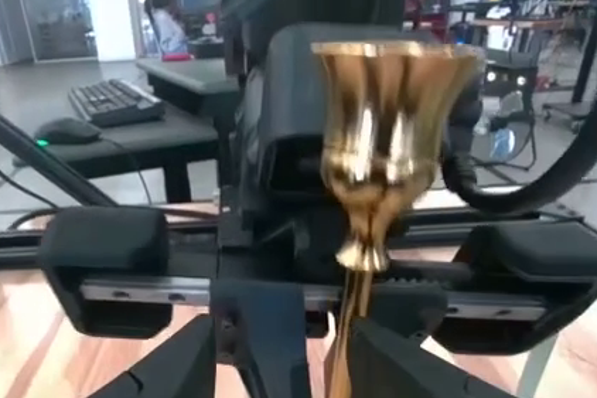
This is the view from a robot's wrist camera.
1. Sideways and up-down adjustment to point the claw at the gold stem, in cm?
right 1.8 cm, up 0.9 cm
2. What's the left-right and up-down distance between where the gripper is pointing and the gold holder at 398,81, in cm?
right 1.8 cm, up 5.6 cm
